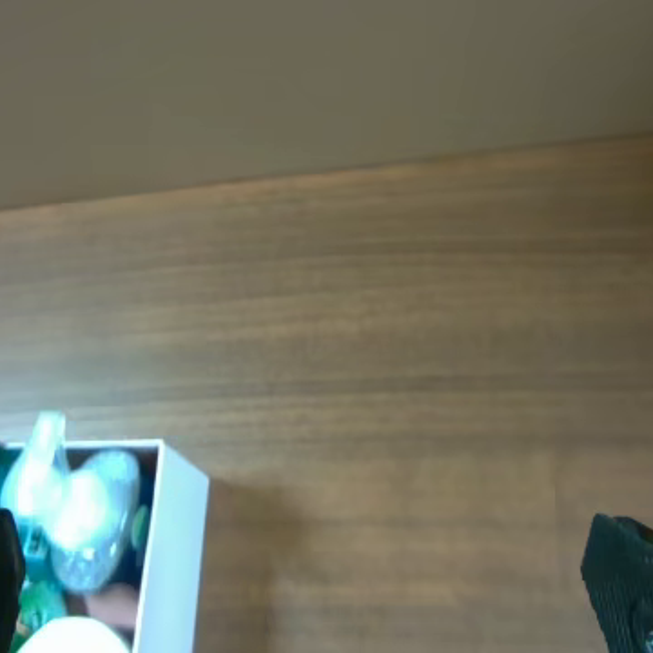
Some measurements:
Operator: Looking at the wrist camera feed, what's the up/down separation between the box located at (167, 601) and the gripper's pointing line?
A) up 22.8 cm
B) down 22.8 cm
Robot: B) down 22.8 cm
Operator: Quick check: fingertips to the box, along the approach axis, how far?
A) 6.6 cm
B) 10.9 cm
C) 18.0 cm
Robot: C) 18.0 cm
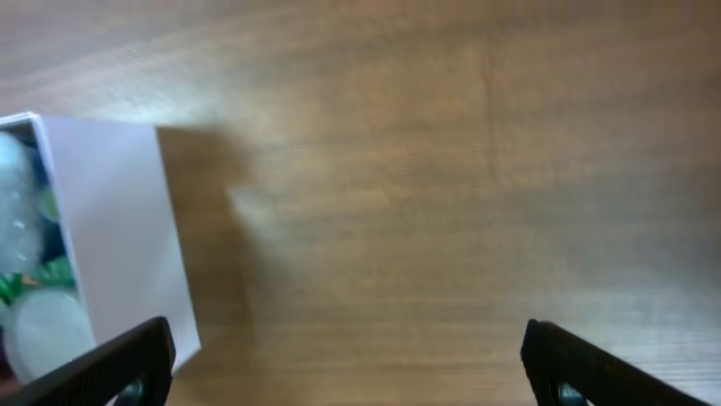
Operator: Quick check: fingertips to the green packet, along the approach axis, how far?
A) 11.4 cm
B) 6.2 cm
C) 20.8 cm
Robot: A) 11.4 cm
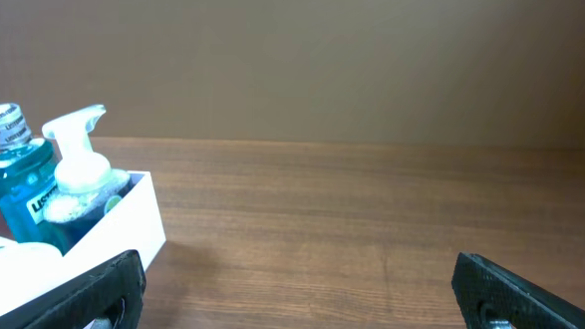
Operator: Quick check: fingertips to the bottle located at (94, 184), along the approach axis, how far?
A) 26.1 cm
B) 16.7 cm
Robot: B) 16.7 cm
